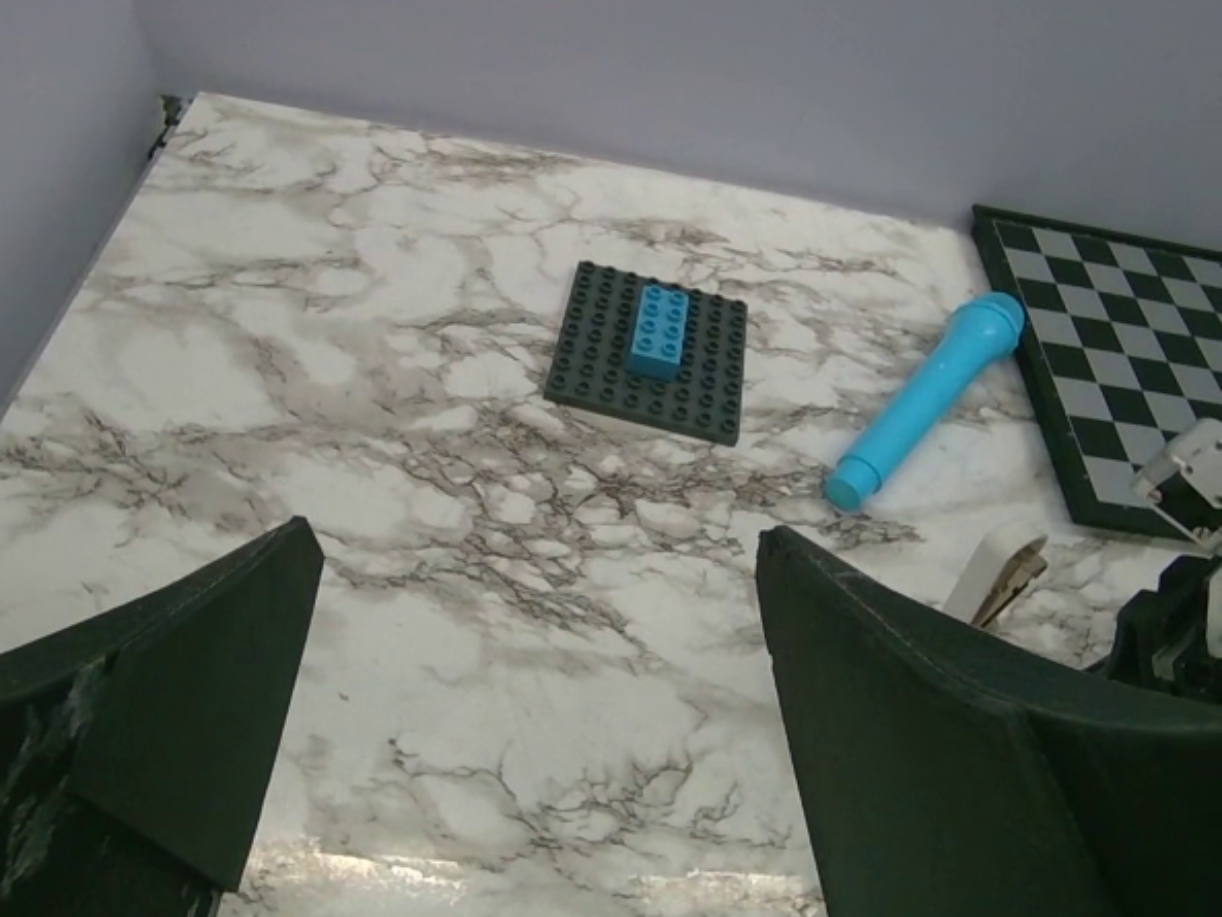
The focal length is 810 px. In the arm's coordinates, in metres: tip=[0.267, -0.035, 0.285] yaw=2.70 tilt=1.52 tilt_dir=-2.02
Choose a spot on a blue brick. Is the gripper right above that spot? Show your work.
Blue brick: pixel (660, 318)
Where the gripper would land: (455, 841)
Offset right in the picture ≈ 0.108 m
Offset up in the picture ≈ 0.314 m
Picture right, in the arm's axes = (cos(yaw), sin(yaw)) = (cos(2.70), sin(2.70)) = (-0.904, 0.427)
Picture up, in the arm's axes = (-sin(yaw), cos(yaw)) = (-0.427, -0.904)
Move = offset right × picture right + offset up × picture up = 0.108 × (-0.904, 0.427) + 0.314 × (-0.427, -0.904) = (-0.232, -0.238) m
Goal = tip + move = (0.267, -0.035) + (-0.232, -0.238) = (0.035, -0.273) m
Distance to move = √((-0.232)² + (-0.238)²) = 0.332 m
Lined up (within 0.02 m)? 0.332 ≥ 0.02, so no
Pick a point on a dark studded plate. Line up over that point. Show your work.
Dark studded plate: pixel (697, 402)
Where the gripper would land: (455, 841)
Offset right in the picture ≈ 0.136 m
Offset up in the picture ≈ 0.263 m
Picture right, in the arm's axes = (cos(yaw), sin(yaw)) = (cos(2.70), sin(2.70)) = (-0.904, 0.427)
Picture up, in the arm's axes = (-sin(yaw), cos(yaw)) = (-0.427, -0.904)
Move = offset right × picture right + offset up × picture up = 0.136 × (-0.904, 0.427) + 0.263 × (-0.427, -0.904) = (-0.235, -0.180) m
Goal = tip + move = (0.267, -0.035) + (-0.235, -0.180) = (0.032, -0.215) m
Distance to move = √((-0.235)² + (-0.180)²) = 0.296 m
Lined up already (within 0.02 m)? 0.296 ≥ 0.02, so no
